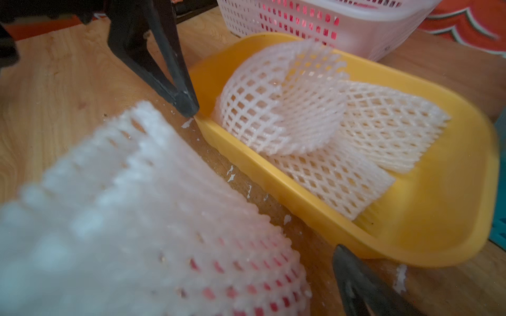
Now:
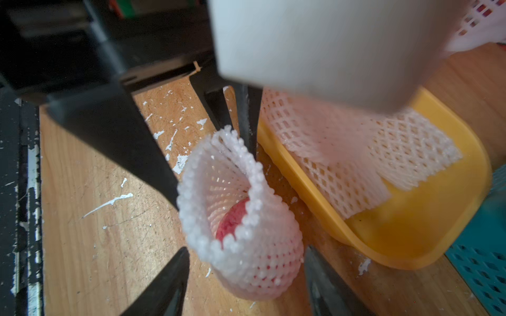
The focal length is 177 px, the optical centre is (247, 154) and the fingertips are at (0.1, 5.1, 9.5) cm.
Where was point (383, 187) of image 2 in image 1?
[380, 171]
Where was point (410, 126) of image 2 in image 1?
[384, 98]
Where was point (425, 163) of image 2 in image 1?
[416, 131]
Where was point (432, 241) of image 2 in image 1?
[467, 225]
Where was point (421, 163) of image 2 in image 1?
[411, 132]
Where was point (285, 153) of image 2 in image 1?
[258, 158]
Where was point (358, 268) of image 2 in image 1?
[394, 288]
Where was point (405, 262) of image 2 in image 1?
[446, 256]
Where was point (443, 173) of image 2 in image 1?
[441, 136]
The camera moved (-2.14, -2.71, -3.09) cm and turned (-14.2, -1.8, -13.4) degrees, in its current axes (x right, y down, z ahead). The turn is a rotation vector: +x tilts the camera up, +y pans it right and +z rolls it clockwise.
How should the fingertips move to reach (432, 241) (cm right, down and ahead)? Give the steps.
Match in image 1: (467, 225)
Lens distortion: small, but non-square pixels can throw off triangulation
Estimated depth: about 13.6 cm
Right of the camera: about 14.3 cm
Down from the camera: about 6.3 cm
Offset = (right, down, depth) - fingertips = (14.3, 6.3, 13.6) - (0.1, 5.1, 9.5) = (14.2, 1.2, 4.1) cm
Between the fingers? no
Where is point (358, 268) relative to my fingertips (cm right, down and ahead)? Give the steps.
Match in image 1: (394, 288)
Lens distortion: small, but non-square pixels can throw off triangulation
Estimated depth: about 18.1 cm
Right of the camera: about 11.4 cm
Down from the camera: about 10.9 cm
Offset = (right, down, depth) - fingertips = (11.4, 10.9, 18.1) - (0.1, 5.1, 9.5) = (11.3, 5.8, 8.6) cm
Between the fingers? no
